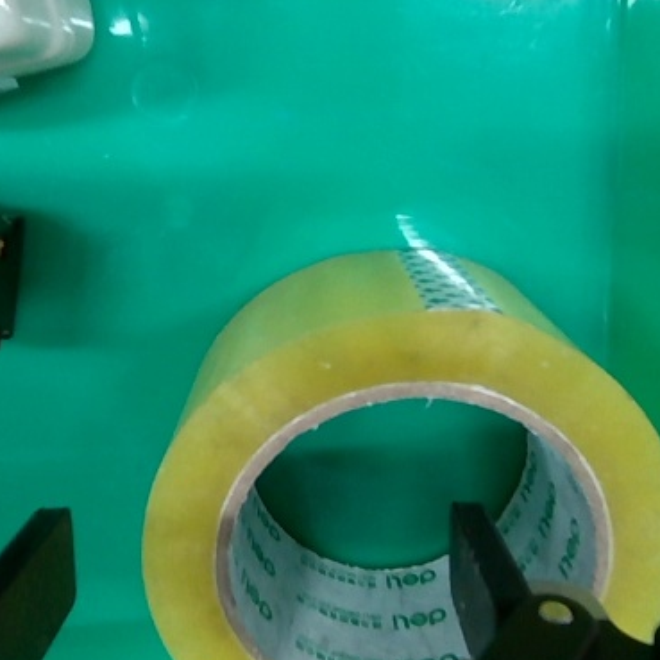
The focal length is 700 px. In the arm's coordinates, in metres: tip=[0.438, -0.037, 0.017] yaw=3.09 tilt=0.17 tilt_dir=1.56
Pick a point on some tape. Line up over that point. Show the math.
Tape: pixel (363, 330)
Where the gripper would land: (269, 469)
Offset right in the image ≈ 0.021 m
Offset up in the image ≈ 0.057 m
Image right, in the arm's axes = (cos(yaw), sin(yaw)) = (cos(3.09), sin(3.09)) = (-0.999, 0.052)
Image up, in the arm's axes = (-sin(yaw), cos(yaw)) = (-0.052, -0.999)
Move = offset right · image right + offset up · image up = 0.021 · (-0.999, 0.052) + 0.057 · (-0.052, -0.999) = (-0.024, -0.056) m
New position = tip + move = (0.438, -0.037) + (-0.024, -0.056) = (0.414, -0.093) m
Distance to move = √((-0.024)² + (-0.056)²) = 0.061 m
Already lined up (within 0.02 m)? 0.061 ≥ 0.02, so no
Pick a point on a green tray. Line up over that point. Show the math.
Green tray: pixel (403, 84)
Where the gripper would land: (269, 469)
Offset right in the image ≈ 0.035 m
Offset up in the image ≈ 0.100 m
Image right, in the arm's axes = (cos(yaw), sin(yaw)) = (cos(3.09), sin(3.09)) = (-0.999, 0.052)
Image up, in the arm's axes = (-sin(yaw), cos(yaw)) = (-0.052, -0.999)
Move = offset right · image right + offset up · image up = 0.035 · (-0.999, 0.052) + 0.100 · (-0.052, -0.999) = (-0.040, -0.098) m
New position = tip + move = (0.438, -0.037) + (-0.040, -0.098) = (0.398, -0.135) m
Distance to move = √((-0.040)² + (-0.098)²) = 0.106 m
Already lined up (within 0.02 m)? 0.106 ≥ 0.02, so no
